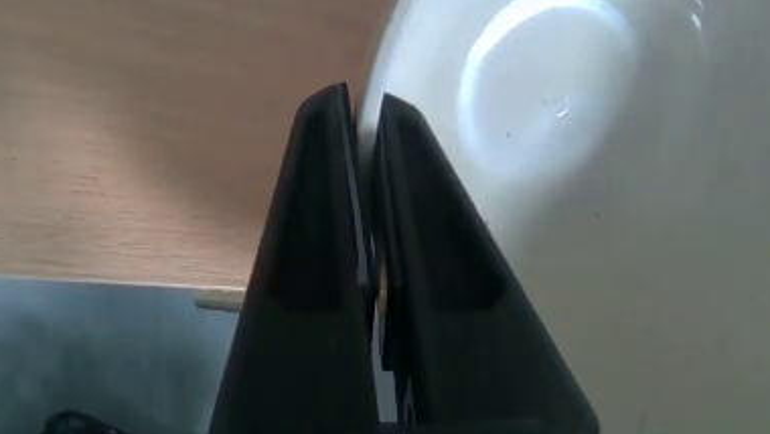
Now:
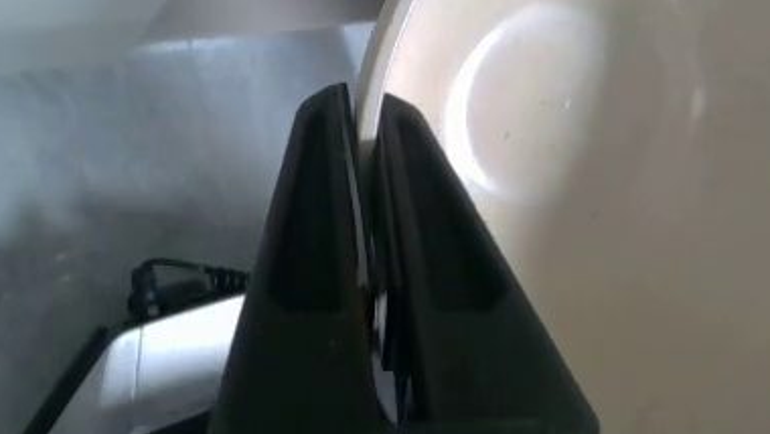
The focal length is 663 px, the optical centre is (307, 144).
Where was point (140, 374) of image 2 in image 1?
out of view
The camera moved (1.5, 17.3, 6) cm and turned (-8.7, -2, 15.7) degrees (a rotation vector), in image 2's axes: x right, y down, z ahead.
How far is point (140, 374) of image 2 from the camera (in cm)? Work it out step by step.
Same point in image 1: out of view, so can't triangulate
Depth by eye ≈ 60.4 cm
